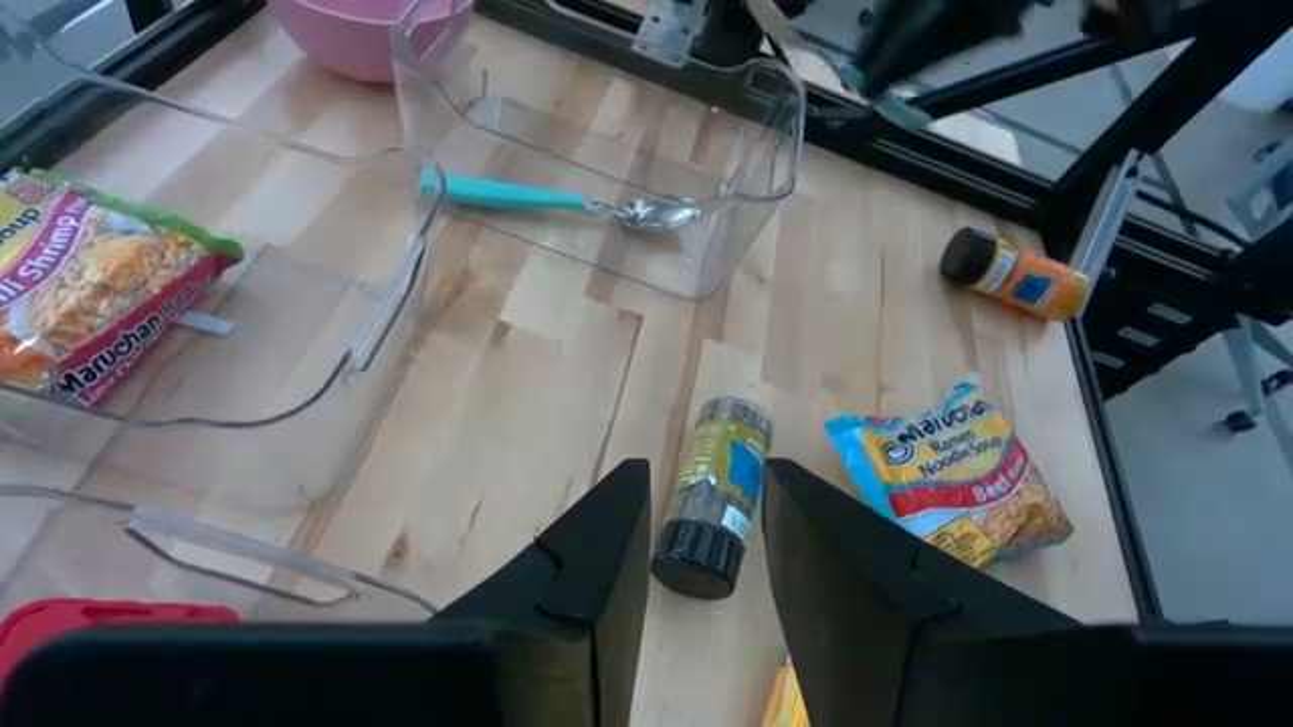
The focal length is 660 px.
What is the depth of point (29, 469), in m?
0.292
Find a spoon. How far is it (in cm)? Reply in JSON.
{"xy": [643, 215], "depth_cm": 49.0}
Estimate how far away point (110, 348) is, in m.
0.301
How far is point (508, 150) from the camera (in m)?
0.500
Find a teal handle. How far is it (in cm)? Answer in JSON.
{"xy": [469, 190], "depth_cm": 44.9}
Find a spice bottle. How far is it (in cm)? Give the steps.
Pixel: (1017, 275)
Edges: (946, 249), (1084, 303)
Span in the image = sqrt((1084 - 946)^2 + (303 - 249)^2) = 148 px
Physical span ≈ 12.4 cm
Distance = focal length * physical span / span in the image = 660 * 12.4 / 148 = 55.3 cm
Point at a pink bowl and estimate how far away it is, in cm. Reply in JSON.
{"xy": [338, 29], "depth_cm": 43.2}
